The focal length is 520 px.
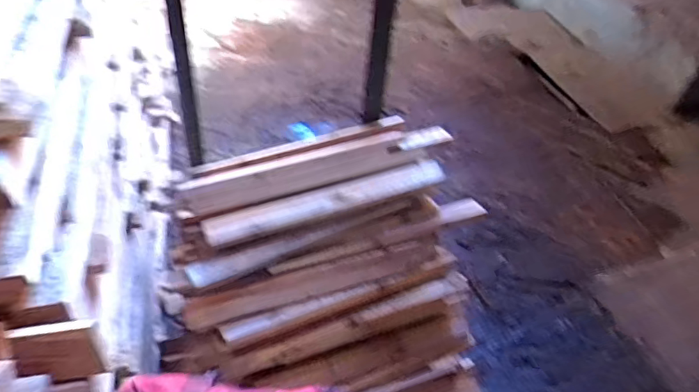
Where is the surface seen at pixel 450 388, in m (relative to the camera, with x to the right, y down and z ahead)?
(0.222, 0.423, 1.141)

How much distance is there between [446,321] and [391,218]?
0.27m

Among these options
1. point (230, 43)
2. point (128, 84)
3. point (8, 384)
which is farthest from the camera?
point (230, 43)

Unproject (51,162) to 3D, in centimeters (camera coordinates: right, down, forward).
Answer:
(-32.5, -3.7, 57.0)

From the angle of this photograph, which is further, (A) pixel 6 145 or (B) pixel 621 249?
(B) pixel 621 249

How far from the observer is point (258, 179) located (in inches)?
41.33

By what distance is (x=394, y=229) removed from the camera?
3.554 feet

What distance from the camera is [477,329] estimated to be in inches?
62.83

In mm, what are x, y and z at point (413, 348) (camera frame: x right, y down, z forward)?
(138, 332, 1133)

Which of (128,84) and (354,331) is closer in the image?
(354,331)

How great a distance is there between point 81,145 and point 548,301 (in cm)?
155.5

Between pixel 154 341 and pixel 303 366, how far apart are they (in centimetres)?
45.1

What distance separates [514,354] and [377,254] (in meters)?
0.81

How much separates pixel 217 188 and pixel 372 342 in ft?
1.49

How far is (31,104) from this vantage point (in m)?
0.49

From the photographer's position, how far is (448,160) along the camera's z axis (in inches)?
89.48

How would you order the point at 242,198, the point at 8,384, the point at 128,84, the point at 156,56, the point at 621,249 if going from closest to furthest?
the point at 8,384, the point at 242,198, the point at 128,84, the point at 156,56, the point at 621,249

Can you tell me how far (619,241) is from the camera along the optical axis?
81.21 inches

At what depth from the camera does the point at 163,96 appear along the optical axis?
1.44 m

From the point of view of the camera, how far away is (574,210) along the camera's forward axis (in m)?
2.15

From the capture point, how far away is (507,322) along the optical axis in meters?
1.70

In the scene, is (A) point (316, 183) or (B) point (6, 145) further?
(A) point (316, 183)

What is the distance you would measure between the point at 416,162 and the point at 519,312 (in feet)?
2.85
